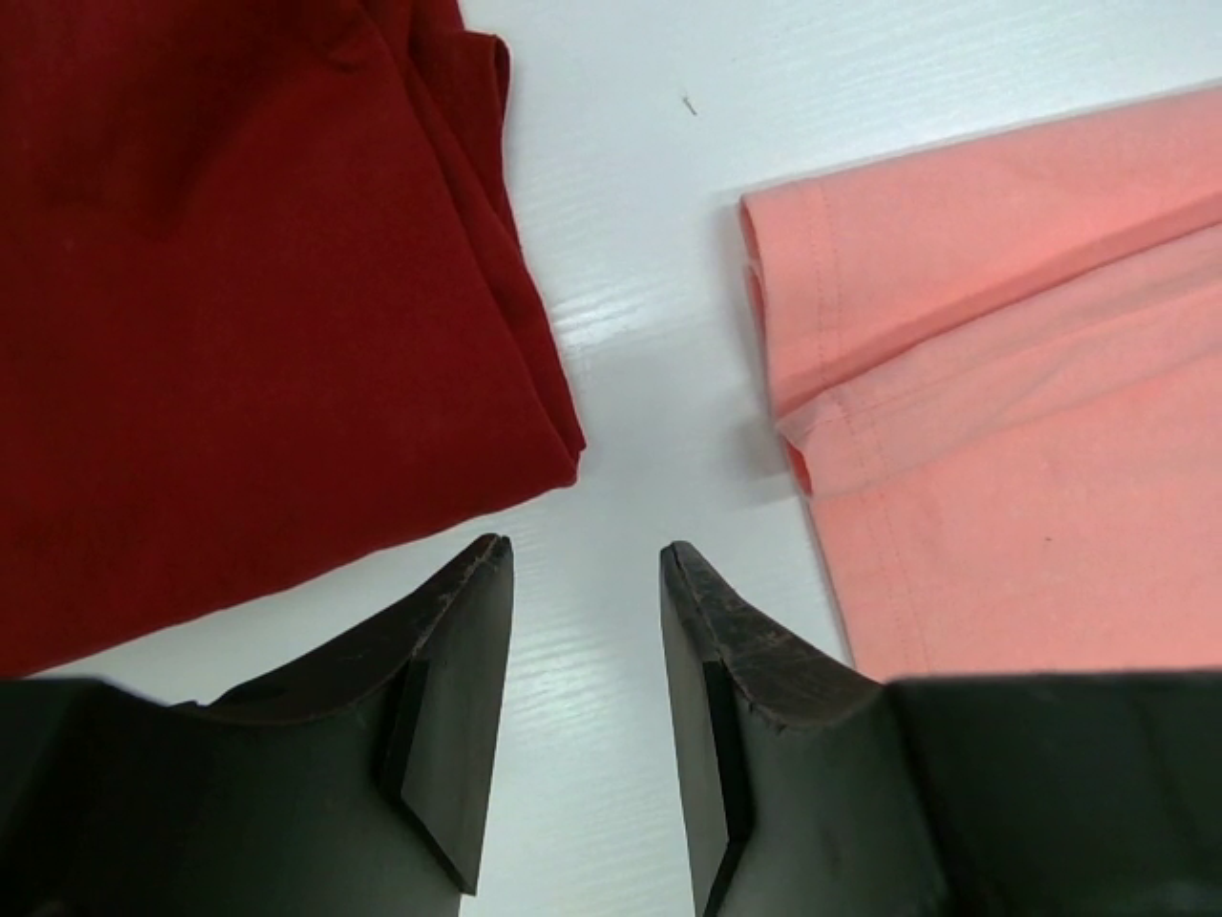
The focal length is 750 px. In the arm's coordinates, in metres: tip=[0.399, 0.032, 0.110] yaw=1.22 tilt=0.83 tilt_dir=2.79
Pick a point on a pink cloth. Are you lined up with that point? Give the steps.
Pink cloth: at (990, 314)
Where the gripper would land if it went straight down: (601, 501)
Gap right in the picture ≈ 0.121 m
Gap up in the picture ≈ 0.058 m
Picture right, in the arm's axes = (cos(yaw), sin(yaw)) = (cos(1.22), sin(1.22)) = (0.344, 0.939)
Picture up, in the arm's axes = (-sin(yaw), cos(yaw)) = (-0.939, 0.344)
Move = gap right × picture right + gap up × picture up = 0.121 × (0.344, 0.939) + 0.058 × (-0.939, 0.344) = (-0.013, 0.134) m
New position = tip + move = (0.399, 0.032) + (-0.013, 0.134) = (0.386, 0.166) m
Distance to move = √((-0.013)² + 0.134²) = 0.135 m
Lined up (within 0.02 m)? 0.135 ≥ 0.02, so no
